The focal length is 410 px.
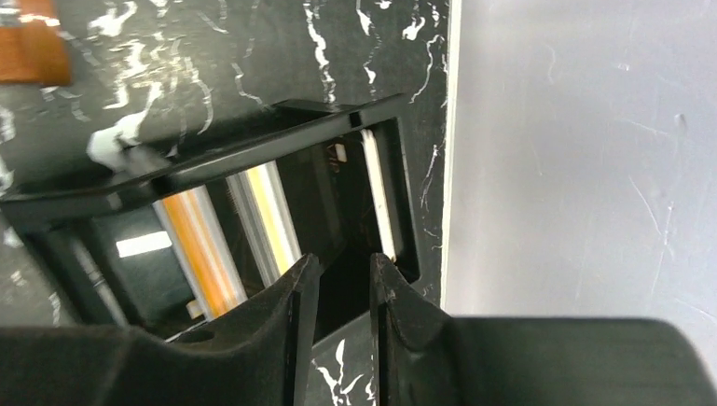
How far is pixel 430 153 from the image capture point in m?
0.33

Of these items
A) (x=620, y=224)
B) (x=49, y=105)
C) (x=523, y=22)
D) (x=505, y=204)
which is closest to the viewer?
(x=49, y=105)

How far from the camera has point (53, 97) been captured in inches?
7.35

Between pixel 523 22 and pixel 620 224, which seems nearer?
pixel 620 224

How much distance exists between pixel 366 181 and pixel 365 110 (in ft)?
0.18

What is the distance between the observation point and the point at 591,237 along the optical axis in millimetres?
294

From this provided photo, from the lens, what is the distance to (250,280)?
0.23 meters

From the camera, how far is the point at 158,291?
0.23 metres

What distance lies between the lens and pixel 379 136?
8.42 inches

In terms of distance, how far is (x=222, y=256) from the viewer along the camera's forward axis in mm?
218

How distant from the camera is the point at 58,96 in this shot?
18.8 cm

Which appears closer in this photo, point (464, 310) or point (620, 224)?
point (620, 224)

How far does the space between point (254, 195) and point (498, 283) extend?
261 mm

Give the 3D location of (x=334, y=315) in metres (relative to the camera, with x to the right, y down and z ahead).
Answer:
(-0.014, 0.065, 0.233)

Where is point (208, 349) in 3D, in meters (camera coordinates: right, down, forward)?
(-0.023, 0.022, 0.061)

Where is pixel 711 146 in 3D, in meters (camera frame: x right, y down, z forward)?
(0.201, -0.032, 0.225)

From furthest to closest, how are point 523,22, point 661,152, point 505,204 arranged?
point 505,204 → point 523,22 → point 661,152

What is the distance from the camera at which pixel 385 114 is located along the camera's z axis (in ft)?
0.65

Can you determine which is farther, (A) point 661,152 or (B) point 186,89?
(A) point 661,152

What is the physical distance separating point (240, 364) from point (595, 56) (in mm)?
299

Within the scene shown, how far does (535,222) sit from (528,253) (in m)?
0.03

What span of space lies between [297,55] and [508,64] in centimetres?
17.8

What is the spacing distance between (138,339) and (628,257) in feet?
1.03
